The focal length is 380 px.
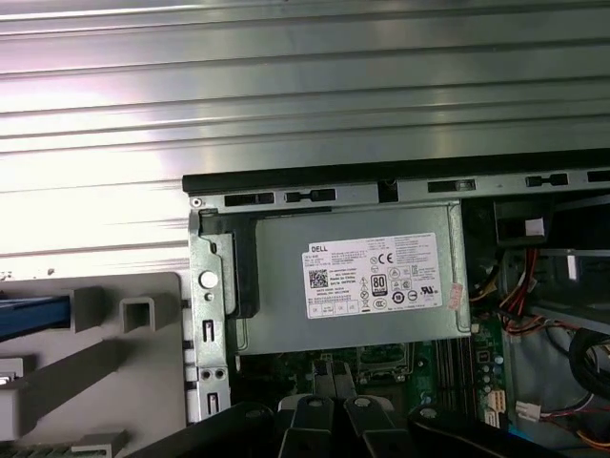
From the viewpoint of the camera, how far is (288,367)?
0.348m

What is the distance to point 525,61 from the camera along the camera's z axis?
1.271 feet

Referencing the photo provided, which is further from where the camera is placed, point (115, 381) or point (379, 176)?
point (115, 381)

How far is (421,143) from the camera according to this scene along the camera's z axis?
1.250 feet

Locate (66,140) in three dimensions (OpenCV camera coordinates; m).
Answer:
(-0.240, -0.093, 0.374)

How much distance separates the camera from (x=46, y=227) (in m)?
0.370

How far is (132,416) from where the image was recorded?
35.7cm

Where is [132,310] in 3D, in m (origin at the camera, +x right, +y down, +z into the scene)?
(-0.154, 0.068, 0.333)

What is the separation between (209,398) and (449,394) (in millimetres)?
248

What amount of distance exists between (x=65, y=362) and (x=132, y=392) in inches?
3.68

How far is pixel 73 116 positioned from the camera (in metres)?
0.375

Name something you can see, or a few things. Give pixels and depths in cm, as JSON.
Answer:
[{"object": "white label", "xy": [374, 275], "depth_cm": 21.5}]

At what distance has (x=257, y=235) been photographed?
0.214 metres

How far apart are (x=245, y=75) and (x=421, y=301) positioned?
288mm

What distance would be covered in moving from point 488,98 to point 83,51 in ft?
1.366

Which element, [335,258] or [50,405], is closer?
[335,258]

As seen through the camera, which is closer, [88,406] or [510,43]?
[88,406]

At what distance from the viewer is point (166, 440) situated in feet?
0.289
